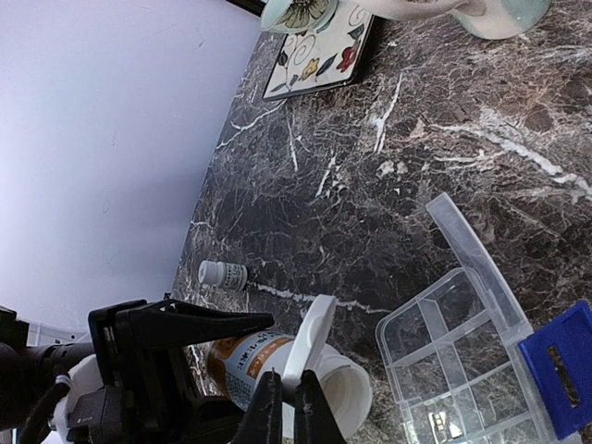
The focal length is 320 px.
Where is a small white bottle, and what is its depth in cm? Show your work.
Position in the image: (222, 275)
Edge pixels: (198, 272), (247, 278)
Apparent size = sqrt((247 - 198)**2 + (278 - 272)**2) = 49 px
True size ~ 5.6 cm
Depth = focal length * true size / apparent size = 320 * 5.6 / 49 = 36.6 cm
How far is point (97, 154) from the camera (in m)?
0.57
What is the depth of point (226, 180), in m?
0.51
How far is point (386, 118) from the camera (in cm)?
22.6
